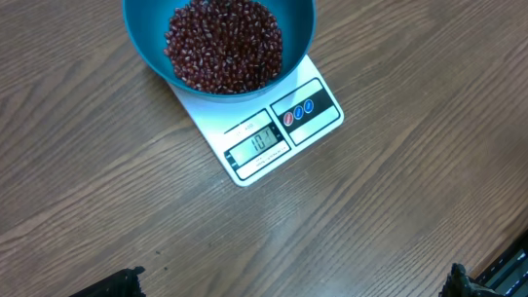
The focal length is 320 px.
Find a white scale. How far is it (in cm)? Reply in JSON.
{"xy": [258, 130], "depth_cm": 35.6}
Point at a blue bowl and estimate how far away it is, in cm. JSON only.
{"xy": [147, 14], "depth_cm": 29.5}
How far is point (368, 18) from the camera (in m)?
0.418
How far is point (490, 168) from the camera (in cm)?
42.0
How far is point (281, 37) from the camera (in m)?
0.347
